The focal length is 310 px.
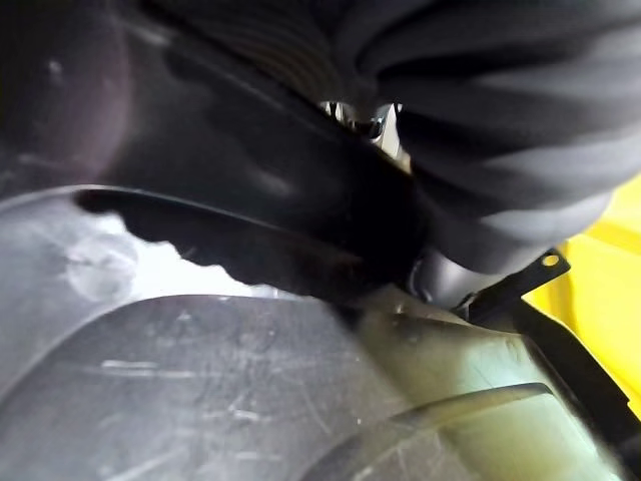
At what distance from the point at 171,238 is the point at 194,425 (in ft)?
0.155

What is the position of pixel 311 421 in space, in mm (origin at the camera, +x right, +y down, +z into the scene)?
(-4, 43, 82)

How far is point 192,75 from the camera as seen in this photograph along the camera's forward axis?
7.3 centimetres

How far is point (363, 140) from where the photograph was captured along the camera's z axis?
3.80 inches

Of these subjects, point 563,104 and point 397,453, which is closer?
point 563,104

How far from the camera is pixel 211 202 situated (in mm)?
92

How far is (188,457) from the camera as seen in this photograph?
6.3 cm

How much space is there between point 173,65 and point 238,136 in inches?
0.80

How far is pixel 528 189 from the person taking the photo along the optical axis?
0.238 ft

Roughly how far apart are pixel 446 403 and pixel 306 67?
12.2 centimetres

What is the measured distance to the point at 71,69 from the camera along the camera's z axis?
0.068m

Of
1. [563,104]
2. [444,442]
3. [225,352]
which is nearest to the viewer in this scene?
[563,104]

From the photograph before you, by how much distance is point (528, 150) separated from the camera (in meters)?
0.067

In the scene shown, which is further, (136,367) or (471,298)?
(471,298)

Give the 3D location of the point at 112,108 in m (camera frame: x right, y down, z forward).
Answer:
(-0.050, -0.035, 0.074)

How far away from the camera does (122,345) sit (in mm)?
68

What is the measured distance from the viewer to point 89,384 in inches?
2.42

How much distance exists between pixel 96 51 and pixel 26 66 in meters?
0.014

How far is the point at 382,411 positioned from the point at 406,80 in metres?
0.091

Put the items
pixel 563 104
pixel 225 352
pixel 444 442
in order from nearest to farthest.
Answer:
pixel 563 104, pixel 225 352, pixel 444 442

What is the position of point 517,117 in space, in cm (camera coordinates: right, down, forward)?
(3.7, -2.8, 6.2)

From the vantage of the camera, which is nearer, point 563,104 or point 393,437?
point 563,104

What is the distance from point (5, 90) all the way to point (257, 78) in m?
0.052
